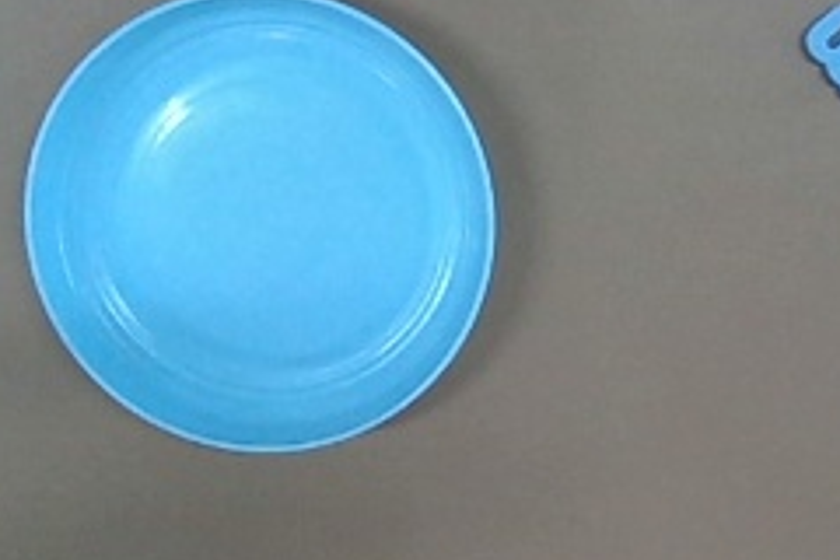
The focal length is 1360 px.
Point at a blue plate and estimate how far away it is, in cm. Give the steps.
Pixel: (257, 215)
Opposite edges: (93, 53), (427, 387)
Span in pixels = sqrt((427 - 93)^2 + (387 - 53)^2) = 472 px
Physical span ≈ 19.8 cm
Depth = focal length * physical span / span in pixels = 1360 * 19.8 / 472 = 57.1 cm
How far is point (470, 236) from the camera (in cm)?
57.5
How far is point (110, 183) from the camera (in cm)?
58.3
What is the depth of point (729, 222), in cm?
59.2
